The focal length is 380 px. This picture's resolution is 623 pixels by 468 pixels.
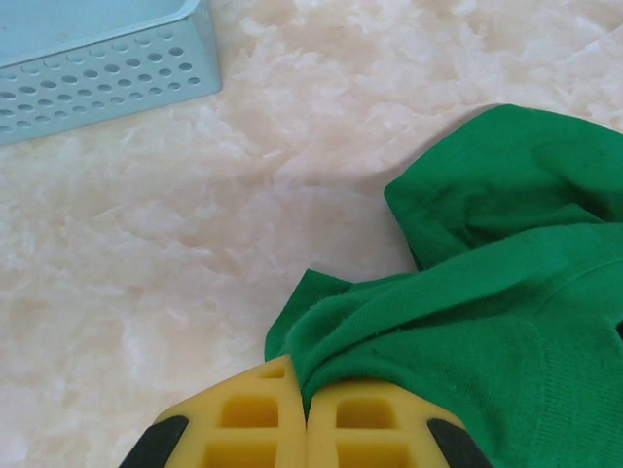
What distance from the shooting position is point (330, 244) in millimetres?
258

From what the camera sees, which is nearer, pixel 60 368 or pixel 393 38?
pixel 60 368

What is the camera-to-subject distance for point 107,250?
0.275 metres

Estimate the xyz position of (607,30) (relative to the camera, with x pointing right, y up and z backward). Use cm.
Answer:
(22.4, 15.2, -28.0)

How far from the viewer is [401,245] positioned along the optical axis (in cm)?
25.3

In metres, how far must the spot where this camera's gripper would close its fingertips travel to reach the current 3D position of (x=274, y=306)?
0.159

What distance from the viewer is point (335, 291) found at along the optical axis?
24.3cm

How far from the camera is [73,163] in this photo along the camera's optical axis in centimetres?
29.8

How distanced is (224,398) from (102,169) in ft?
0.909

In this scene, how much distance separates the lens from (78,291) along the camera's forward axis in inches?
10.57

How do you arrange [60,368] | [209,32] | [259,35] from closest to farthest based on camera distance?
1. [60,368]
2. [209,32]
3. [259,35]

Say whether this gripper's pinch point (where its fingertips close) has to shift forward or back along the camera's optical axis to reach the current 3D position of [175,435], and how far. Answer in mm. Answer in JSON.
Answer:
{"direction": "back", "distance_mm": 35}

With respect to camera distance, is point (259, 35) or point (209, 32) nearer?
point (209, 32)

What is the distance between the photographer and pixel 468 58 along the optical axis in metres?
0.287

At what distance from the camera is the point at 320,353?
3.14 inches

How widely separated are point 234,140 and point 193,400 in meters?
0.243

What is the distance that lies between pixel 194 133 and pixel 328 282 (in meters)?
0.156

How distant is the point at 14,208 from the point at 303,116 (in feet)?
0.768

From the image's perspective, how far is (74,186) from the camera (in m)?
0.293

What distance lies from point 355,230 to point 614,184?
0.527ft

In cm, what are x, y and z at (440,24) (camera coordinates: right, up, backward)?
(10.6, 16.6, -29.7)

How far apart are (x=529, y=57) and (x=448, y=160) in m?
0.111

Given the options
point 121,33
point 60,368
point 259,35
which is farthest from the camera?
point 259,35

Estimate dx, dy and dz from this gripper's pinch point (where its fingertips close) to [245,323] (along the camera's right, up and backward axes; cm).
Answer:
(-3.9, -2.2, -15.6)

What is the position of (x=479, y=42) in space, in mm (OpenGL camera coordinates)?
(133, 149, -290)

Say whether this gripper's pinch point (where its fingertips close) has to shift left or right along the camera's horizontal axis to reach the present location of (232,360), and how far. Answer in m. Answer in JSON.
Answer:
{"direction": "left", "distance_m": 0.047}

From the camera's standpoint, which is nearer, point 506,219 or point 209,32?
point 506,219
